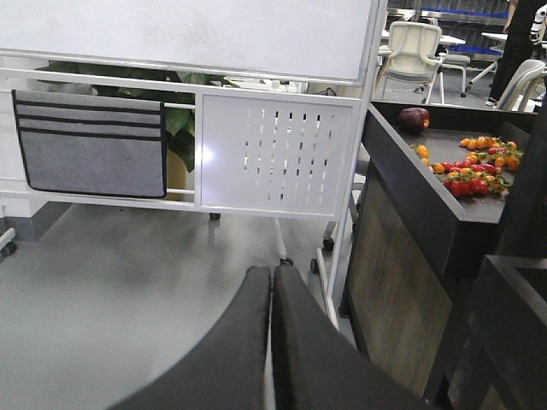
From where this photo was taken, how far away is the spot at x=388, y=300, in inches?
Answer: 41.7 inches
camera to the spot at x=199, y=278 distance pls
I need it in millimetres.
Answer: 1632 millimetres
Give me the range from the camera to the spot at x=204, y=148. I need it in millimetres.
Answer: 1230 millimetres
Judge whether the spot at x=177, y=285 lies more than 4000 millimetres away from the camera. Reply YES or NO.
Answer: NO
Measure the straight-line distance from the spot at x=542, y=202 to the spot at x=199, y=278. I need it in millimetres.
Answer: 1303 millimetres
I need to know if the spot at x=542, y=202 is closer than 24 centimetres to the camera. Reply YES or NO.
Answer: NO
